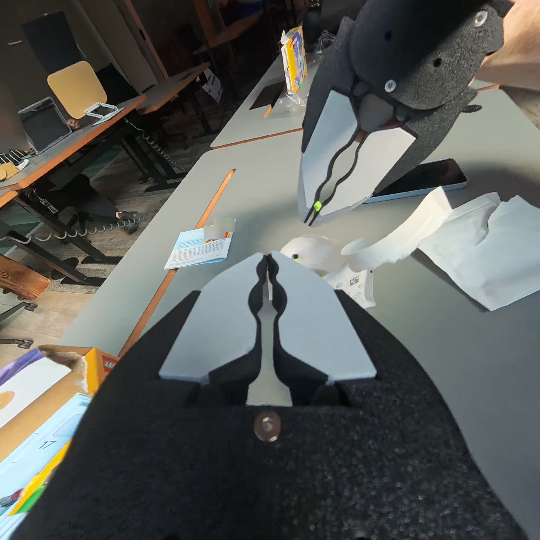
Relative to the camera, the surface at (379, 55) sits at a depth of thirteen centimetres.
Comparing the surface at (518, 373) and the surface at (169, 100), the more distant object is the surface at (169, 100).
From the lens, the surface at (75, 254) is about two hundred seventeen centimetres away.
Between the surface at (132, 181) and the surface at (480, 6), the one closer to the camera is the surface at (480, 6).
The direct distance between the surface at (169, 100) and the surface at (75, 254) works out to one hundred seventy-three centimetres.
